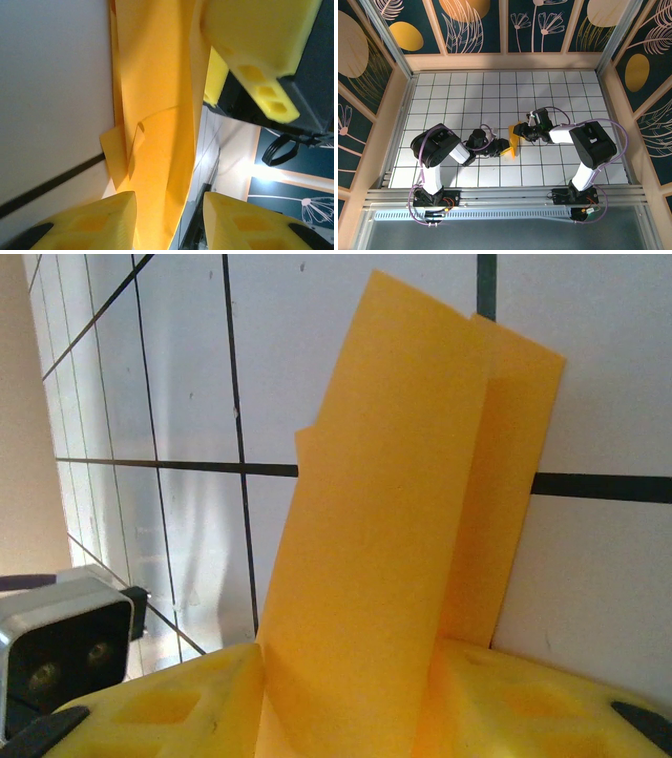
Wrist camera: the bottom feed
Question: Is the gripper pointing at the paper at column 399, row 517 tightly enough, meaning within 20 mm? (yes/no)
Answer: No.

